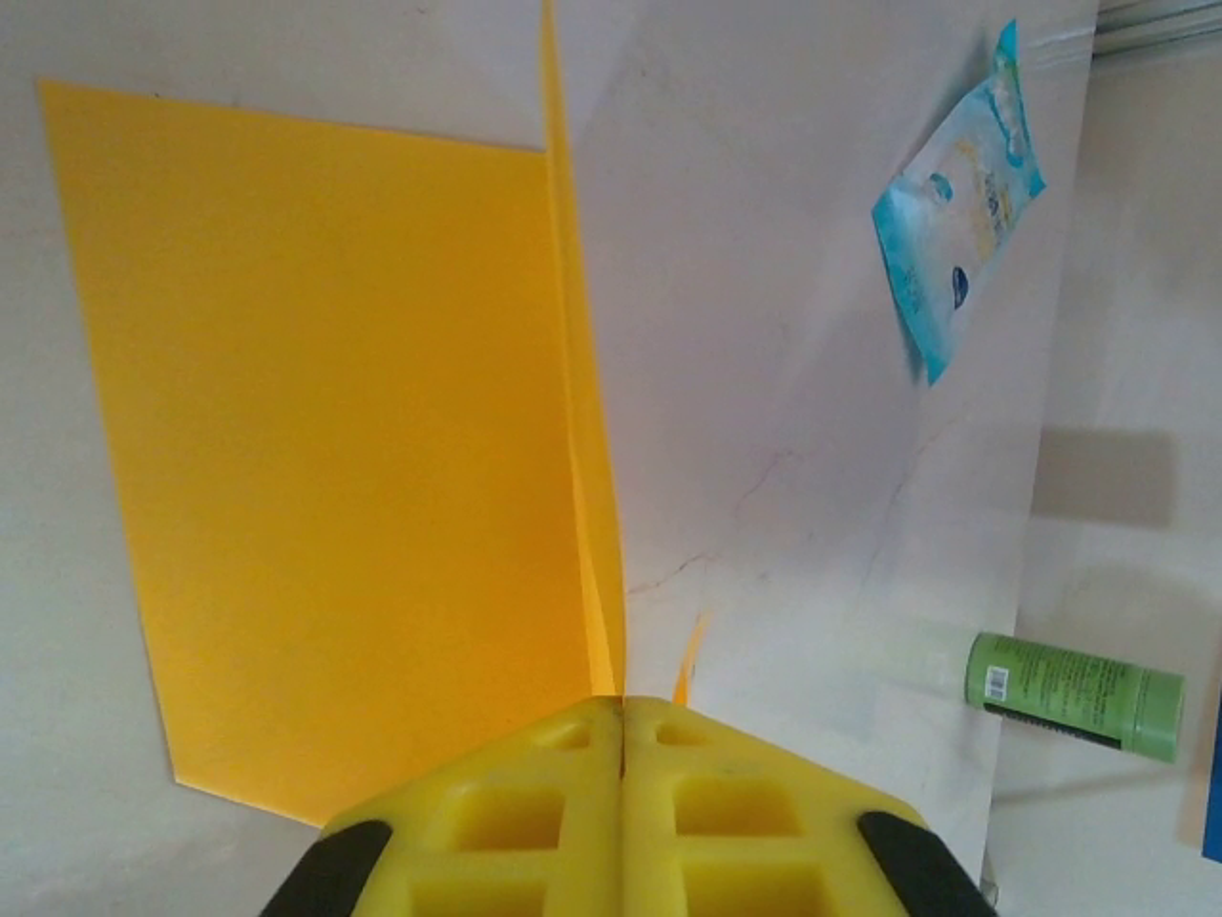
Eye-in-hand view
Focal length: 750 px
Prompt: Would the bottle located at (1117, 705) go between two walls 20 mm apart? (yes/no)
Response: No

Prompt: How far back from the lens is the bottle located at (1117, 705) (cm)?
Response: 41.7 cm, roughly.

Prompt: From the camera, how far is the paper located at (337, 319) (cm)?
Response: Maybe 12.9 cm.

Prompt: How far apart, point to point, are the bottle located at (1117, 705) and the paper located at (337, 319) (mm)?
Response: They're about 468 mm apart.

